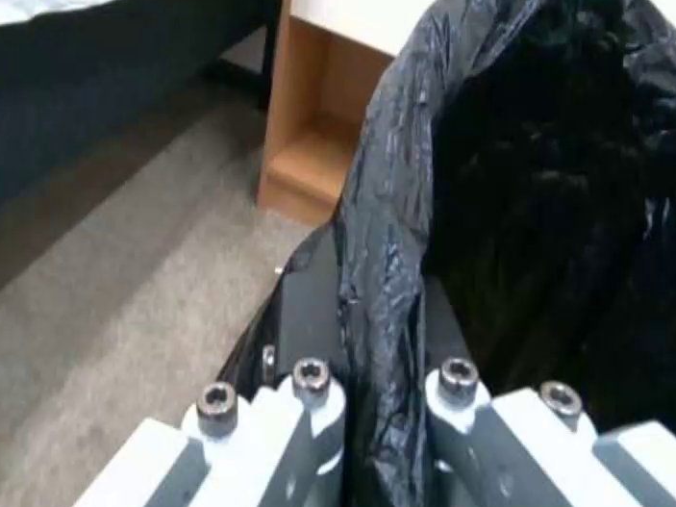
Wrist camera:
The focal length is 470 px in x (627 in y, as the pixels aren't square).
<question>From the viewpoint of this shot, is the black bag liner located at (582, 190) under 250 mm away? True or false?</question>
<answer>true</answer>
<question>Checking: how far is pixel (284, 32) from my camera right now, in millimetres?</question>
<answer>760 mm</answer>
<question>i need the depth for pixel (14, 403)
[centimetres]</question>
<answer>51.0 cm</answer>
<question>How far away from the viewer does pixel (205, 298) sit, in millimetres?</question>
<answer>698 mm</answer>
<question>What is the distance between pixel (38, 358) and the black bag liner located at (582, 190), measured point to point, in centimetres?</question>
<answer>60.3 cm</answer>
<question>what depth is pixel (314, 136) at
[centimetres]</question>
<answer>99.0 cm</answer>
